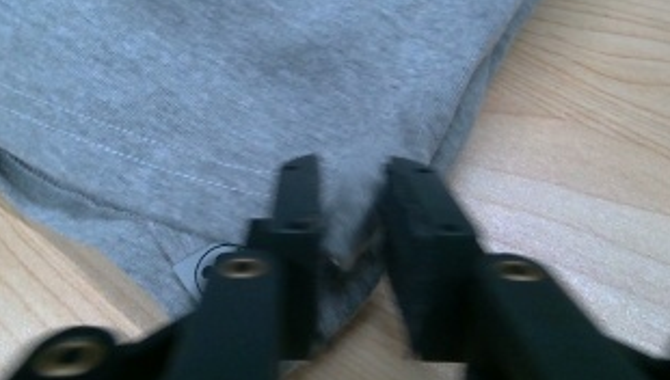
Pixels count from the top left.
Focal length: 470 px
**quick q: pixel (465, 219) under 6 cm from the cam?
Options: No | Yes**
No

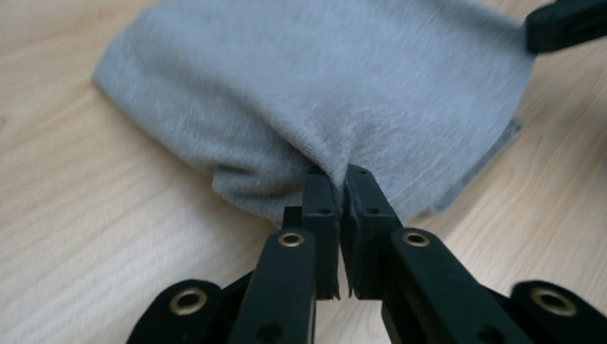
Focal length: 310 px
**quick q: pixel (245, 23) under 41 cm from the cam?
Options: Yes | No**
Yes

